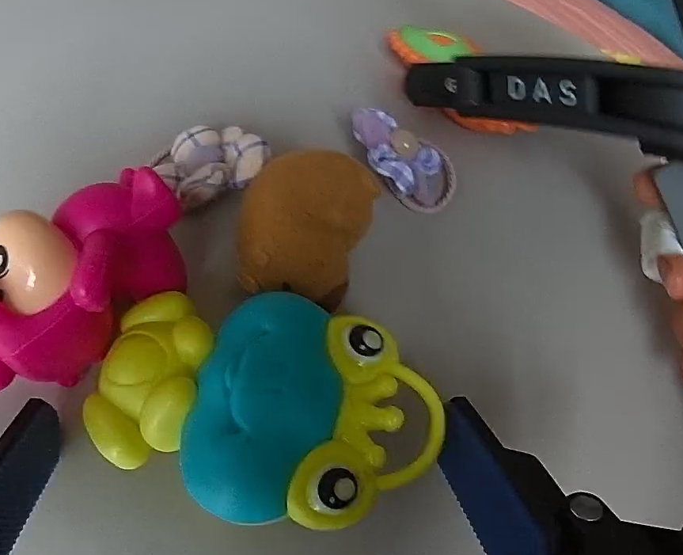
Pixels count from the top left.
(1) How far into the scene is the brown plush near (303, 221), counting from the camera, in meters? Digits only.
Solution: 0.122
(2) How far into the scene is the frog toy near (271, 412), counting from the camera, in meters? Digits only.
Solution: 0.092
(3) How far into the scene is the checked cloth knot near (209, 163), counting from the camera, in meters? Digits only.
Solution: 0.139
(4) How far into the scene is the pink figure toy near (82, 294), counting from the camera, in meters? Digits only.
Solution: 0.089
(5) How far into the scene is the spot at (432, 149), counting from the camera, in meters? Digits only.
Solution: 0.177
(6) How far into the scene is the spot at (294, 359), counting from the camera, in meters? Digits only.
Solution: 0.099
